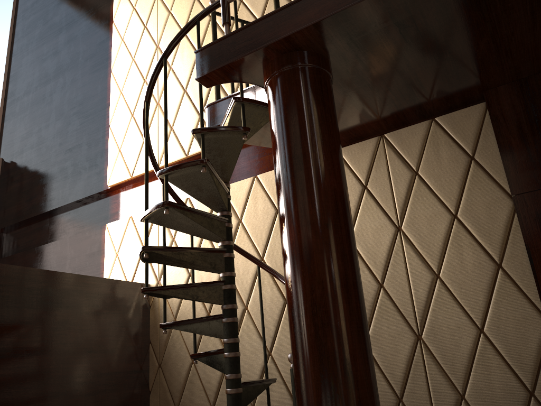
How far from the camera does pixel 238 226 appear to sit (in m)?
3.21

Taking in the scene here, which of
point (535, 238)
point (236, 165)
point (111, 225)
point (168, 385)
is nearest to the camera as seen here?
point (535, 238)

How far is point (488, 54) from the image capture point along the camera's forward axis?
2243mm

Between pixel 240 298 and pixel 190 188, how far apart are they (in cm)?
98

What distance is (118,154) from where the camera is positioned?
4086 mm

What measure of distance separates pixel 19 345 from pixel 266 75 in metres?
1.96

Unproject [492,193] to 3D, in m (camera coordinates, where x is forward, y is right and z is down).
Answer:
(2.40, 1.14, -0.05)

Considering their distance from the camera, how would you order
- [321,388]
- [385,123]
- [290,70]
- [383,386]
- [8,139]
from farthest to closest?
[8,139] → [385,123] → [383,386] → [290,70] → [321,388]

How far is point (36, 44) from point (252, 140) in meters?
3.89

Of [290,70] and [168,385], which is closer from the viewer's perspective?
[290,70]

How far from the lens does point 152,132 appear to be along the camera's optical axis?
12.9ft

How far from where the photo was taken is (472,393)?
2228mm

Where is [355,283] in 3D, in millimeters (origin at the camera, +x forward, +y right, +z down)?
(1803, 328, 308)

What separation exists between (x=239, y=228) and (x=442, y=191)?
1.34 meters

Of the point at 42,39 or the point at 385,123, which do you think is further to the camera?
the point at 42,39

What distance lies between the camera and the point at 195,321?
246 cm

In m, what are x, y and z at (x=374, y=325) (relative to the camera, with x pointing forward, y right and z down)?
(2.55, 0.57, 0.67)

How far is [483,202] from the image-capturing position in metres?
2.41

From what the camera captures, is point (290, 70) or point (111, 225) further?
point (111, 225)

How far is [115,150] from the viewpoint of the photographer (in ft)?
13.4

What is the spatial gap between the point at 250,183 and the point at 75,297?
4.39 feet

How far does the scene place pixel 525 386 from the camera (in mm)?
2136

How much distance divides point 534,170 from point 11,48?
19.2ft
